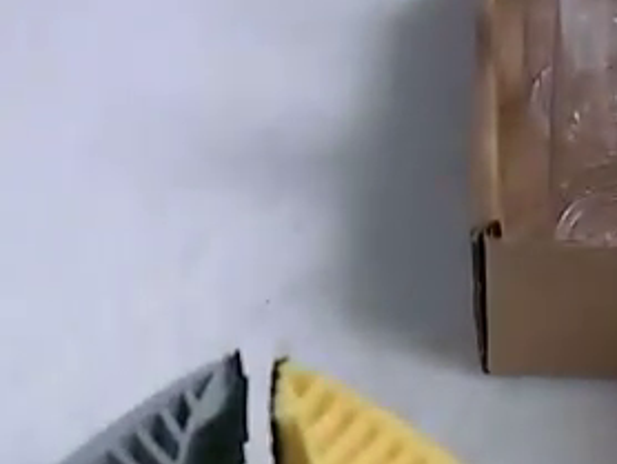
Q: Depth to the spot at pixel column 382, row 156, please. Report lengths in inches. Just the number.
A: 10
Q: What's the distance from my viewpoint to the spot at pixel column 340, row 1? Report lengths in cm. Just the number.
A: 28
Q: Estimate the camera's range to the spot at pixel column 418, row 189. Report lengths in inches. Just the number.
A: 9
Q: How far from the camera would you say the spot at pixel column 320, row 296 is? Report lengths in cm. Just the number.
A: 22
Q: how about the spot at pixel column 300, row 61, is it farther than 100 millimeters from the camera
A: yes
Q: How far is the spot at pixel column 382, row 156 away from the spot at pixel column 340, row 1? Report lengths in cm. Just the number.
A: 6
